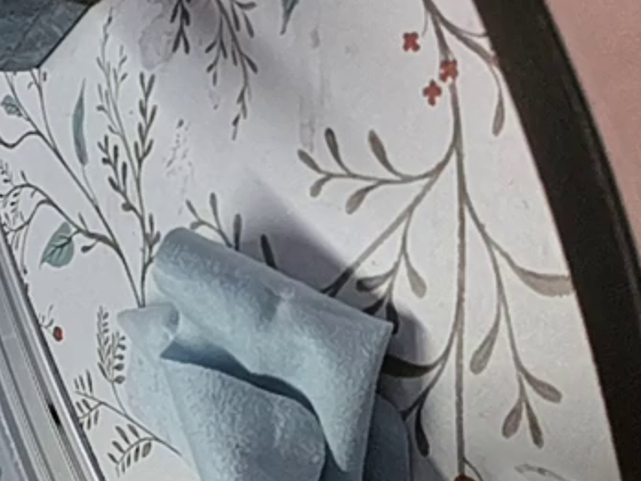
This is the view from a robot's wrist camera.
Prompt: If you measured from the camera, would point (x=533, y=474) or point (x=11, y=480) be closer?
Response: It's point (x=533, y=474).

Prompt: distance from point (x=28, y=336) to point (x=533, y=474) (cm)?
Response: 21.1 centimetres or so.

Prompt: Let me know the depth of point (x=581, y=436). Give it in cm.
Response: Somewhere near 8.9 centimetres.

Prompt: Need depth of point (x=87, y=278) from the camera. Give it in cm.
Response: Somewhere near 19.6 centimetres.

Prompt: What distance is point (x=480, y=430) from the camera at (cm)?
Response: Around 10.2 centimetres.

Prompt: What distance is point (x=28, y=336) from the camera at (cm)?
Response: Its depth is about 23.7 centimetres.

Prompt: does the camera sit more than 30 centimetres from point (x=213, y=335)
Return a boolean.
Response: false

